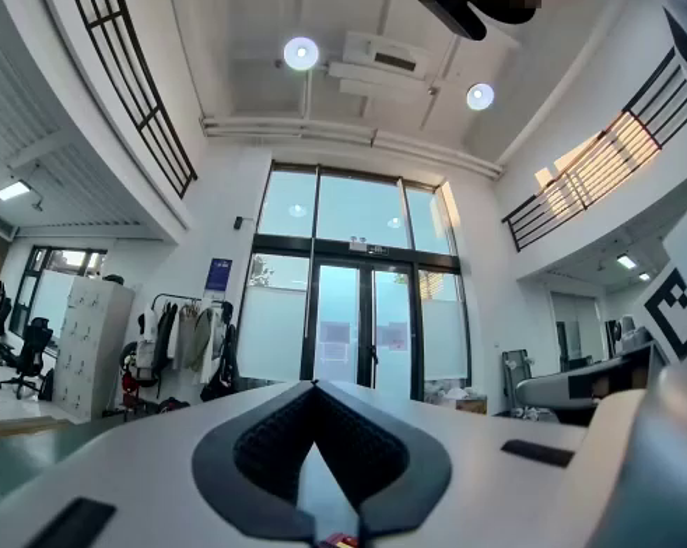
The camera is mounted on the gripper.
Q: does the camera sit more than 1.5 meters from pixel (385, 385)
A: Yep
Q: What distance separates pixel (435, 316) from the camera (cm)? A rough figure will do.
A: Approx. 348 centimeters
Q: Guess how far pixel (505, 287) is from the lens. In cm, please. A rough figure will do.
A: Approx. 364 centimeters
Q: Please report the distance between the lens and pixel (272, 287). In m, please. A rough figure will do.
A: Approx. 3.00 meters
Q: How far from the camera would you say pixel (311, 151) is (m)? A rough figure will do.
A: Approx. 3.71 meters
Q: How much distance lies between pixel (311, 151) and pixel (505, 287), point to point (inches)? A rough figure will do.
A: Approx. 177 inches
